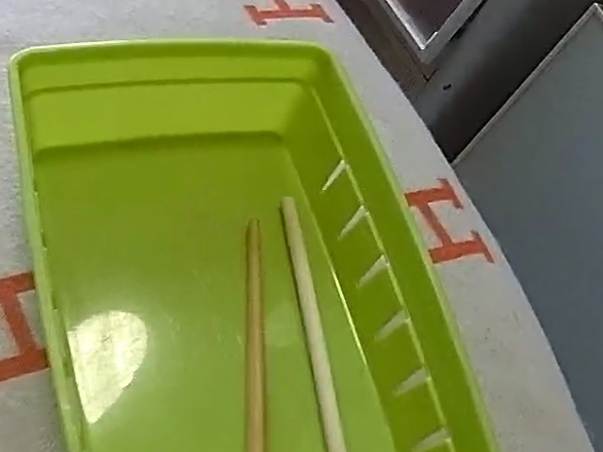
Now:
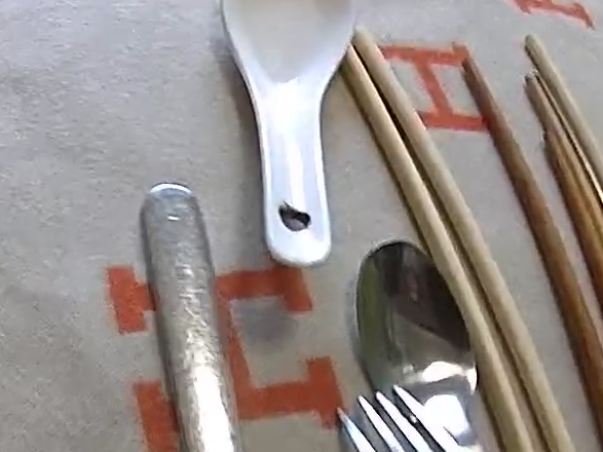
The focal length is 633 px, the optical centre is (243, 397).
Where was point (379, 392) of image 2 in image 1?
out of view
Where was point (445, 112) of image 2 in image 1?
out of view
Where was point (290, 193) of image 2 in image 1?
out of view
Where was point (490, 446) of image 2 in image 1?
out of view
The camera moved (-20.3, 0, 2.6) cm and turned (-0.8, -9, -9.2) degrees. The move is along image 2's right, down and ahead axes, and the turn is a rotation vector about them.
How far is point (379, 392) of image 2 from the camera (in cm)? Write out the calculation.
Same point in image 1: out of view, so can't triangulate
Depth by eye ~ 14.3 cm
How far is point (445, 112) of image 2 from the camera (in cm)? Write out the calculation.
Same point in image 1: out of view, so can't triangulate
Depth by eye ~ 17.4 cm
